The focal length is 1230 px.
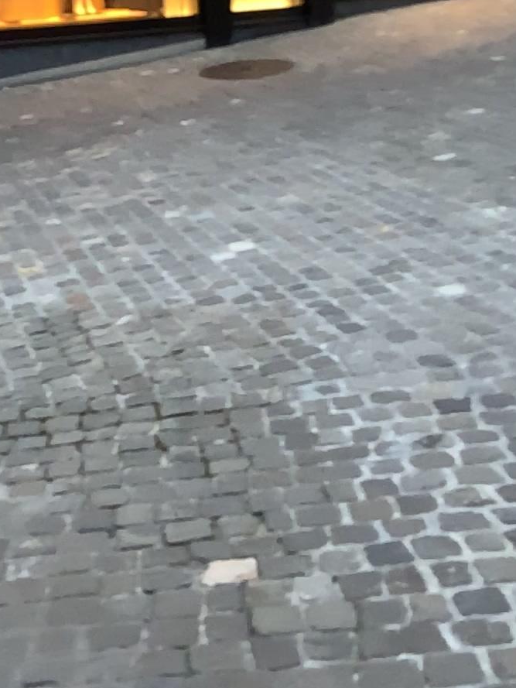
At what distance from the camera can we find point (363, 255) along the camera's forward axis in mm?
4637

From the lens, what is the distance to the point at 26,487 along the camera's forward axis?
303 centimetres

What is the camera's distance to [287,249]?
4807 mm

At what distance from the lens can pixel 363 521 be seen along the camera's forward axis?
2704mm

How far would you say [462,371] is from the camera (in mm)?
3480

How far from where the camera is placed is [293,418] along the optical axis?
3.29 metres

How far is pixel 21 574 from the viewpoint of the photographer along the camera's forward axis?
8.52 ft

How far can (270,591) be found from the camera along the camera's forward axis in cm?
246

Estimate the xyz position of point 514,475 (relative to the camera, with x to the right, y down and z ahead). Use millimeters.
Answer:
(571, 293, 2840)

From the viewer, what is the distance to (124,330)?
4105 mm
